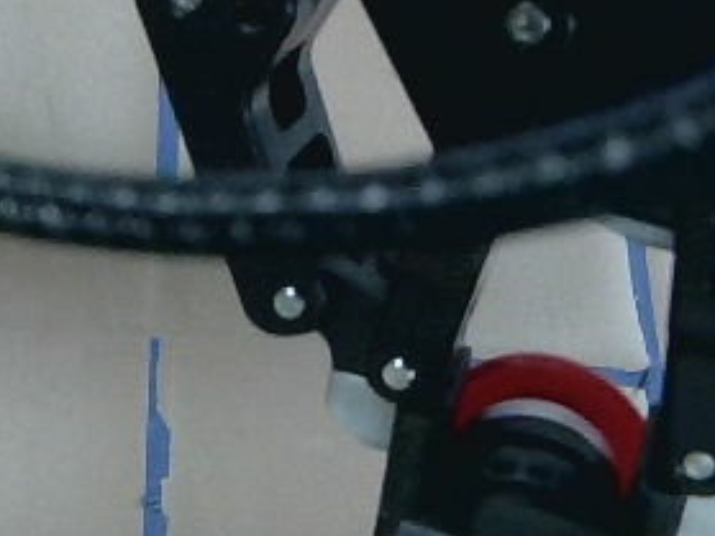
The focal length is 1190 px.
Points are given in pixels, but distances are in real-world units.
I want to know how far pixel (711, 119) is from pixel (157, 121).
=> approx. 50.8 cm
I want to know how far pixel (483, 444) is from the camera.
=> approx. 19.0 cm
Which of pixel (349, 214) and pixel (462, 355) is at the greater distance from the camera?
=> pixel (462, 355)
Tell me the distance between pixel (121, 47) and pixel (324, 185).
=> approx. 50.7 cm
